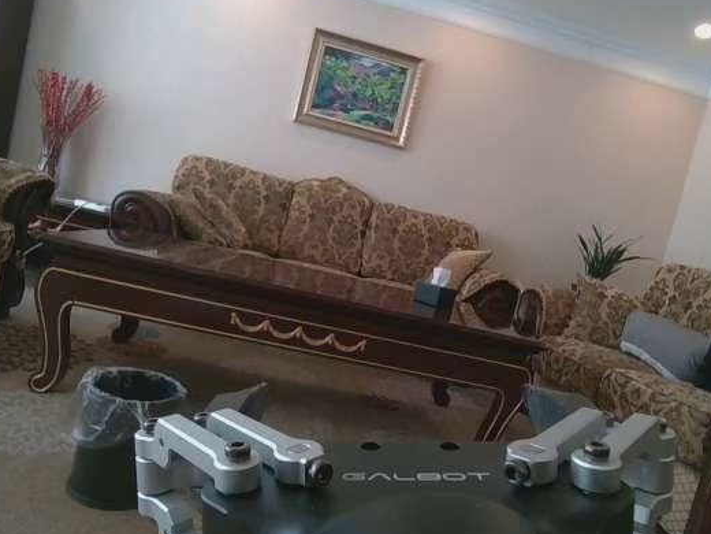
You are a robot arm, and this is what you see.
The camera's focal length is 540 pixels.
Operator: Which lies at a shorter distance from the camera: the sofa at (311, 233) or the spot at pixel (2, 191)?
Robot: the spot at pixel (2, 191)
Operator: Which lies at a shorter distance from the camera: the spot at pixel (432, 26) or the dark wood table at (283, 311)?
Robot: the dark wood table at (283, 311)
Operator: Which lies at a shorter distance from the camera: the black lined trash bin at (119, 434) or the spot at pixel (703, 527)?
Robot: the black lined trash bin at (119, 434)
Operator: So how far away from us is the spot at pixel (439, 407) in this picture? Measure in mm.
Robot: 2525 mm
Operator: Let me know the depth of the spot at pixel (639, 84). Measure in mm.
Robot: 3865 mm
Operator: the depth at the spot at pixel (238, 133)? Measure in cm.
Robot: 368.0 cm
